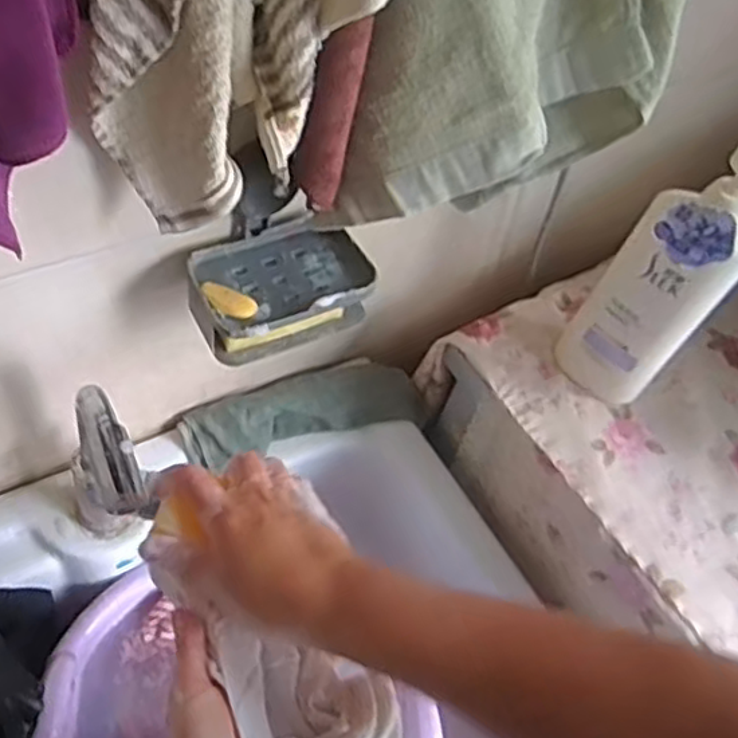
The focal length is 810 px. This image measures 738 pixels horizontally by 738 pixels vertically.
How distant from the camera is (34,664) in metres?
0.68

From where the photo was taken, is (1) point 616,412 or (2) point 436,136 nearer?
(2) point 436,136

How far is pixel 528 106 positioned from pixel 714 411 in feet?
1.46

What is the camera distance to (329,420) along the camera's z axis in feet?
2.77

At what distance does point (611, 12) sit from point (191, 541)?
15.34 inches

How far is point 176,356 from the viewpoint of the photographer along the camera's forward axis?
0.74 metres

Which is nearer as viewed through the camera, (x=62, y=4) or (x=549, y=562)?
(x=62, y=4)

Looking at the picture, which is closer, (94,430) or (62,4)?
(62,4)

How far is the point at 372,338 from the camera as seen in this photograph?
889 mm

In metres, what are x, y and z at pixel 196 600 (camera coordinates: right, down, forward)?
(-0.098, 0.129, 0.441)

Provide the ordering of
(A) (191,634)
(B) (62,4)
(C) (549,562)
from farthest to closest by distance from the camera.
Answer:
(C) (549,562) → (A) (191,634) → (B) (62,4)

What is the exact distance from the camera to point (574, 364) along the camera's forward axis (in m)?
0.81

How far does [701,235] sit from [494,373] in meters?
0.22

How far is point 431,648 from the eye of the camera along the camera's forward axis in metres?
0.38

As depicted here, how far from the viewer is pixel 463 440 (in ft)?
2.79

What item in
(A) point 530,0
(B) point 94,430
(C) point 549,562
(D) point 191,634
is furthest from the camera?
(C) point 549,562

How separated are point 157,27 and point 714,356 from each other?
0.66 metres

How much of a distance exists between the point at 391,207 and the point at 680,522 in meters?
0.40

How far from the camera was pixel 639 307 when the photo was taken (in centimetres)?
71.5

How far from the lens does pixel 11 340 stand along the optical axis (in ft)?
1.94

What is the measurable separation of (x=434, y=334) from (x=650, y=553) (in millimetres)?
333

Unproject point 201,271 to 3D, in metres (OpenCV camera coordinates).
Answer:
(-0.131, -0.075, 0.612)

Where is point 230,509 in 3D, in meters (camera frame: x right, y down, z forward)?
(-0.079, 0.078, 0.443)
